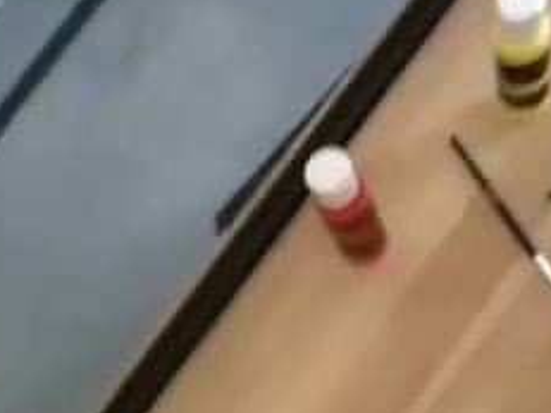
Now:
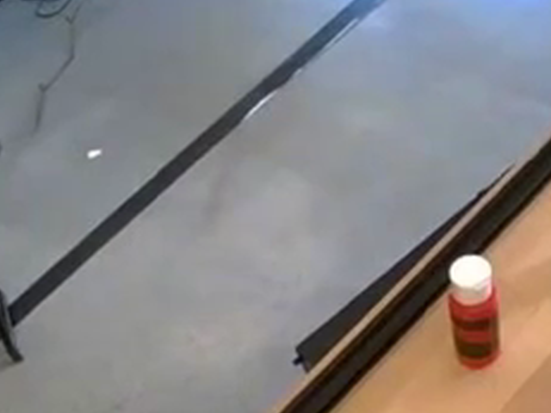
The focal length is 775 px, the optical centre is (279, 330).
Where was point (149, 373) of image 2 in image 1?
[89, 243]
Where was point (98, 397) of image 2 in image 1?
[42, 275]
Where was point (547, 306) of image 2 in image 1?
[439, 182]
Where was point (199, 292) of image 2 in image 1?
[129, 148]
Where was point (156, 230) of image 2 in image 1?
[74, 84]
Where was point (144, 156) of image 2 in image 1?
out of view
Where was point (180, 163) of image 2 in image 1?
[88, 2]
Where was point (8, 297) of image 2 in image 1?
out of view
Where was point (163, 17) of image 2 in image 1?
out of view
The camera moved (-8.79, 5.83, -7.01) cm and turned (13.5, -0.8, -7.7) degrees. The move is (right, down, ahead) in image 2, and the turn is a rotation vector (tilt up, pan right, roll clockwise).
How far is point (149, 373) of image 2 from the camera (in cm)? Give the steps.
In image 1: (89, 243)
Lens distortion: small
Corrected for the turn = (89, 243) rotated by (-13.5, 0.8, 7.7) degrees = (102, 402)
Shift in x = 102 − 149 = -47 px
Pixels from centre = 102 − 279 = -177 px
Depth = (focal length × move right − pixels from centre × move ahead) ÷ shift = (775 × (-8.79) − (-177) × (-7.01)) ÷ (-47) = (-6812.25 − 1240.77) ÷ (-47) = -8053.02 ÷ (-47) = 171.3 cm
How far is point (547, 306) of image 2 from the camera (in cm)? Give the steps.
In image 1: (439, 182)
Lens distortion: small
Corrected for the turn = (439, 182) rotated by (-13.5, 0.8, 7.7) degrees = (454, 389)
Shift in x = 454 − 547 = -93 px
Pixels from centre = 454 − 279 = 175 px
Depth = (focal length × move right − pixels from centre × move ahead) ÷ shift = (775 × (-8.79) − 175 × (-7.01)) ÷ (-93) = (-6812.25 − (-1226.75)) ÷ (-93) = -5585.5 ÷ (-93) = 60.1 cm
